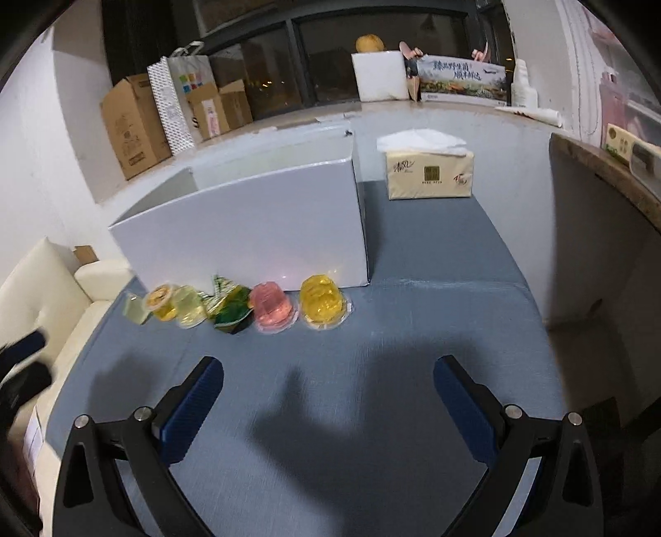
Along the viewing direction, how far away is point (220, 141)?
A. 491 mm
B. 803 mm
A. 491 mm
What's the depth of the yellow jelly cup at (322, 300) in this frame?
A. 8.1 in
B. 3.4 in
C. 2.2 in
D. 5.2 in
A. 8.1 in
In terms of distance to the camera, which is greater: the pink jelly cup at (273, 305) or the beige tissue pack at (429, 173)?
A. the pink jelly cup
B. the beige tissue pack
B. the beige tissue pack
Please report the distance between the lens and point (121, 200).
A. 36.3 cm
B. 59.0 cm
B. 59.0 cm
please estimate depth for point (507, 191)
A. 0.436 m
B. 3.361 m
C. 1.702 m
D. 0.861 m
A. 0.436 m
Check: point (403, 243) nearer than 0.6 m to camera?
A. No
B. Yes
B. Yes
